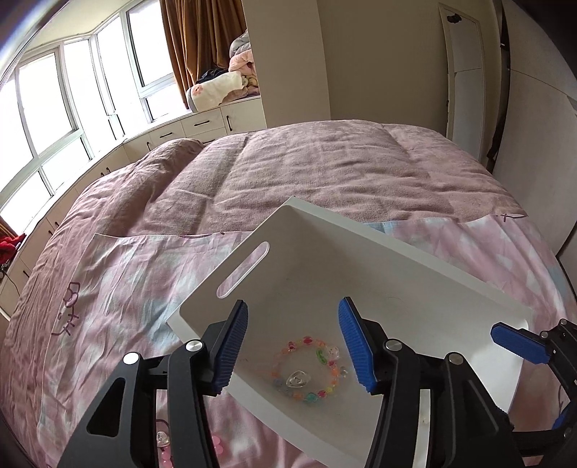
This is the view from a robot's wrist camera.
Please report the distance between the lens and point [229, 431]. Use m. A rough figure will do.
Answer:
About 0.17 m from the camera.
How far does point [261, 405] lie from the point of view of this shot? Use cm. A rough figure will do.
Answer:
I'd estimate 12 cm.
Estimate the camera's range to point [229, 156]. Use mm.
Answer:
It's 595 mm away.
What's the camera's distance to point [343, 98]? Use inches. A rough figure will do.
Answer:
Close to 42 in.
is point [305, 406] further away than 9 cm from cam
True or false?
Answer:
true
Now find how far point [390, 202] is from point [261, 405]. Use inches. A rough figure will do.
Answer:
Around 14 in, point to point.
